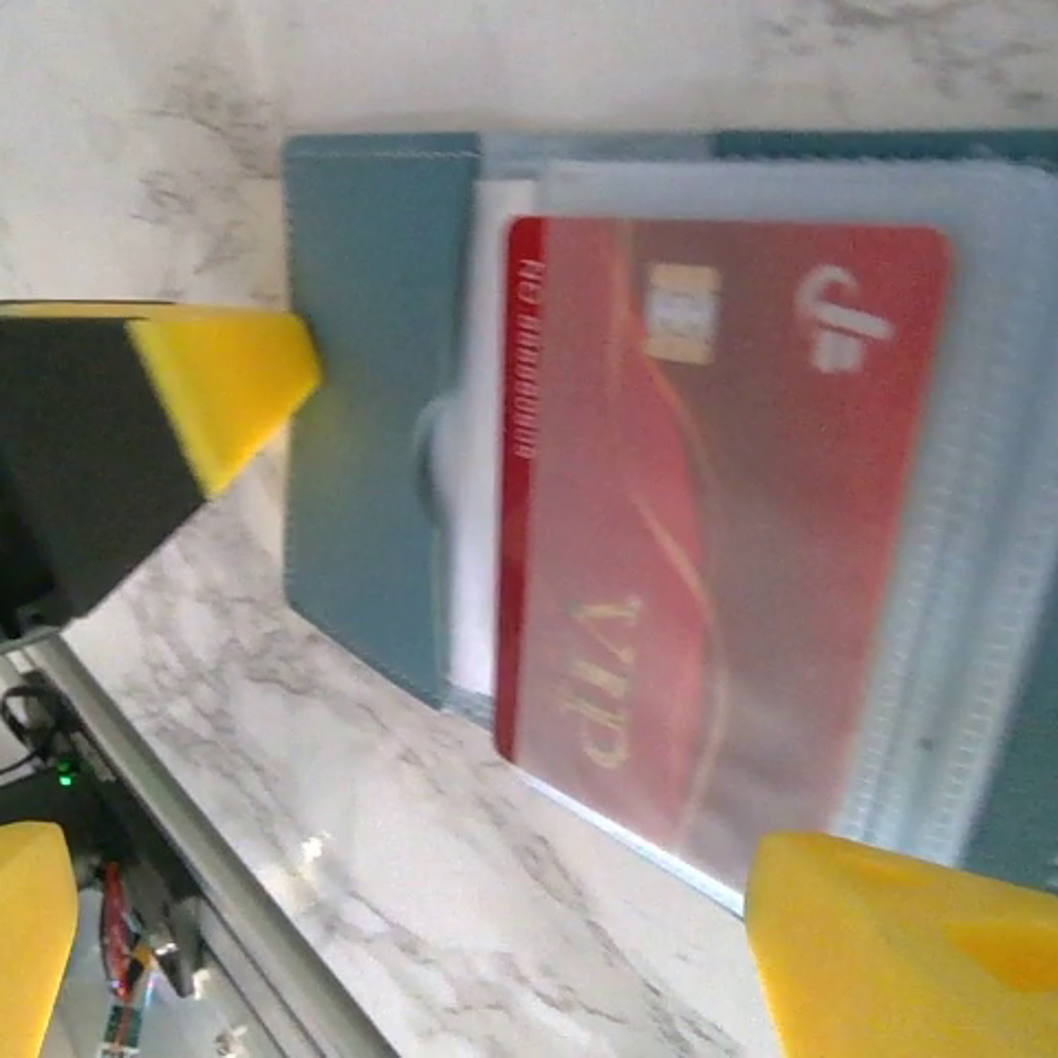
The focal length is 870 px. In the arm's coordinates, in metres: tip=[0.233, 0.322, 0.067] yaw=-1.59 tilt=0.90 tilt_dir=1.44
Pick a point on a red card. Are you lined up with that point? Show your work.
Red card: at (726, 508)
Spot straight below the gripper: (665, 733)
Gap right in the image ≈ 0.005 m
Gap up in the image ≈ 0.034 m
Image right, in the arm's axes = (cos(yaw), sin(yaw)) = (cos(-1.59), sin(-1.59)) = (-0.019, -1.000)
Image up, in the arm's axes = (-sin(yaw), cos(yaw)) = (1.000, -0.019)
Move = gap right × image right + gap up × image up = 0.005 × (-0.019, -1.000) + 0.034 × (1.000, -0.019) = (0.034, -0.006) m
New position = tip + move = (0.233, 0.322) + (0.034, -0.006) = (0.267, 0.316) m
Length of the move = √(0.034² + (-0.006)²) = 0.035 m
Lined up (within 0.02 m)? 0.035 ≥ 0.02, so no
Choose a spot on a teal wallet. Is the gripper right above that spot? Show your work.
Teal wallet: at (373, 419)
Spot straight below the gripper: (665, 733)
Gap right in the image ≈ -0.077 m
Gap up in the image ≈ 0.030 m
Image right, in the arm's axes = (cos(yaw), sin(yaw)) = (cos(-1.59), sin(-1.59)) = (-0.019, -1.000)
Image up, in the arm's axes = (-sin(yaw), cos(yaw)) = (1.000, -0.019)
Move = gap right × image right + gap up × image up = -0.077 × (-0.019, -1.000) + 0.030 × (1.000, -0.019) = (0.031, 0.076) m
New position = tip + move = (0.233, 0.322) + (0.031, 0.076) = (0.264, 0.398) m
Length of the move = √(0.031² + 0.076²) = 0.082 m
Lined up (within 0.02 m)? 0.082 ≥ 0.02, so no
